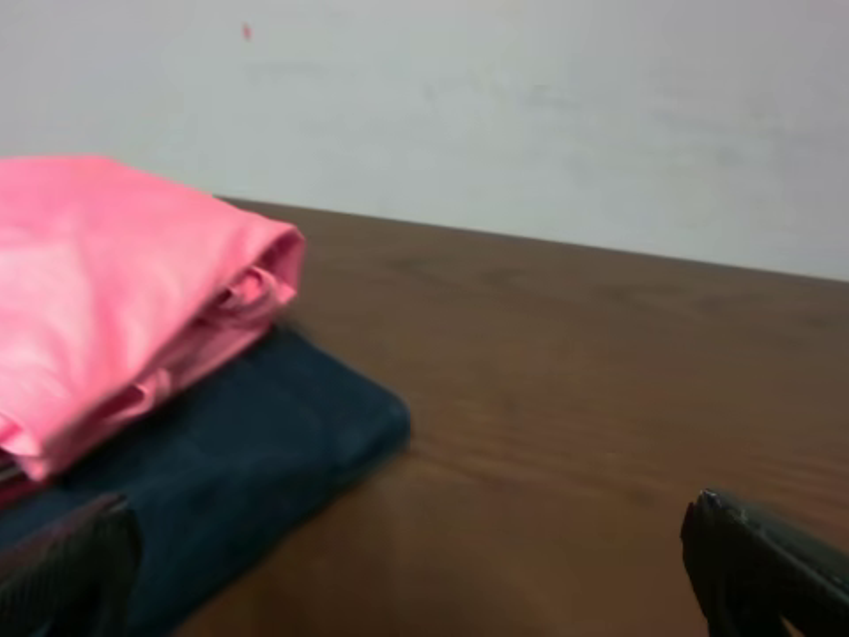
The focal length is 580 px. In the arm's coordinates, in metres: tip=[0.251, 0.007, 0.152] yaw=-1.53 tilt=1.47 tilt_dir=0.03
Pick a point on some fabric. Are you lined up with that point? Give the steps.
Fabric: pixel (62, 282)
Spot straight below the gripper: below the image
Offset right in the image ≈ -0.135 m
Offset up in the image ≈ 0.136 m
Image right, in the arm's axes = (cos(yaw), sin(yaw)) = (cos(-1.53), sin(-1.53)) = (0.041, -0.999)
Image up, in the arm's axes = (-sin(yaw), cos(yaw)) = (0.999, 0.041)
Move = offset right * image right + offset up * image up = -0.135 * (0.041, -0.999) + 0.136 * (0.999, 0.041) = (0.130, 0.140) m
Goal = tip + move = (0.251, 0.007) + (0.130, 0.140) = (0.381, 0.147) m
Length of the move = sqrt(0.130^2 + 0.140^2) = 0.191 m
Lined up (within 0.02 m)? 0.191 >= 0.02, so no
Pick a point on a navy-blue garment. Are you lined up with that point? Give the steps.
Navy-blue garment: pixel (246, 452)
Spot straight below the gripper: below the image
Offset right in the image ≈ -0.058 m
Offset up in the image ≈ 0.118 m
Image right, in the arm's axes = (cos(yaw), sin(yaw)) = (cos(-1.53), sin(-1.53)) = (0.041, -0.999)
Image up, in the arm's axes = (-sin(yaw), cos(yaw)) = (0.999, 0.041)
Move = offset right * image right + offset up * image up = -0.058 * (0.041, -0.999) + 0.118 * (0.999, 0.041) = (0.116, 0.063) m
Goal = tip + move = (0.251, 0.007) + (0.116, 0.063) = (0.367, 0.070) m
Length of the move = sqrt(0.116^2 + 0.063^2) = 0.132 m
Lined up (within 0.02 m)? 0.132 >= 0.02, so no
